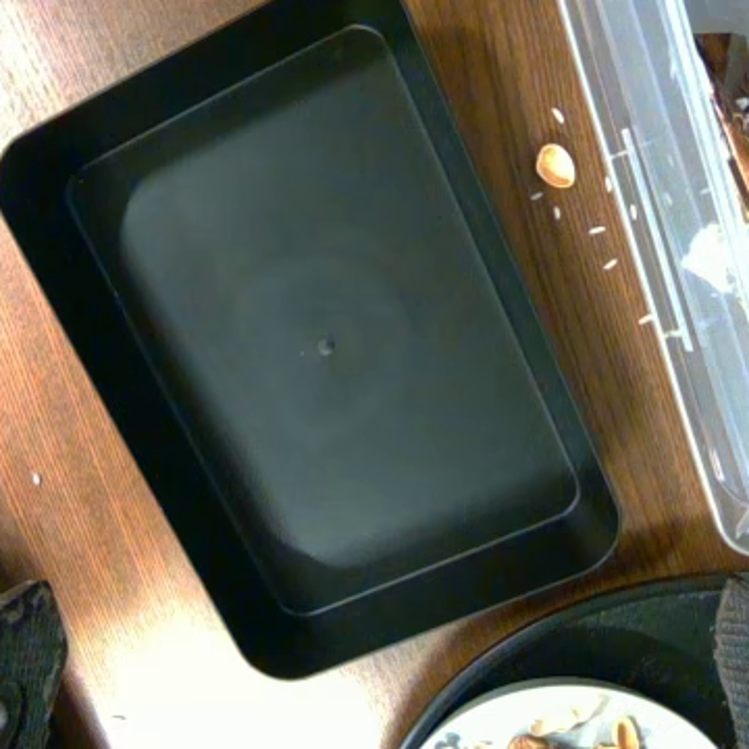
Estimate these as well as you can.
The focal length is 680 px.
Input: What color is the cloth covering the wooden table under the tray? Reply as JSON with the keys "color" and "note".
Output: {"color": null, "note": "No cloth is visible under the tray; it sits directly on the brown wood surface."}
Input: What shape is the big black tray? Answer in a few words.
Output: Rectangle with rounded corners
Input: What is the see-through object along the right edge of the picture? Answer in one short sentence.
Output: It is a clear plastic container.
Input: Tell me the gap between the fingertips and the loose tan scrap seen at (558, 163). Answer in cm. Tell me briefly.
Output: 25.5 cm.
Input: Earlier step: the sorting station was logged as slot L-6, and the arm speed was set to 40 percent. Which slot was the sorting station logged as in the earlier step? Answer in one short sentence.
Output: The sorting station was logged as slot L-6.
